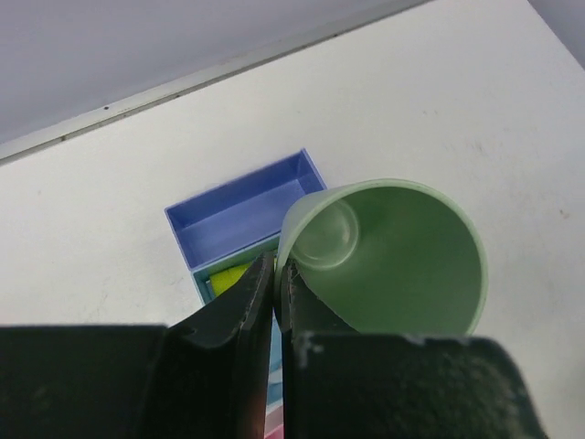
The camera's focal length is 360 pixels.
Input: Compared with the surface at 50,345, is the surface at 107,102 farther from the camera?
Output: yes
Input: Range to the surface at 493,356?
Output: 0.033 m
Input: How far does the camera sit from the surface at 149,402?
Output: 0.030 m
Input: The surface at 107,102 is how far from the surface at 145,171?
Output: 0.129 m
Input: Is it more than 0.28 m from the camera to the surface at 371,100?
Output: yes
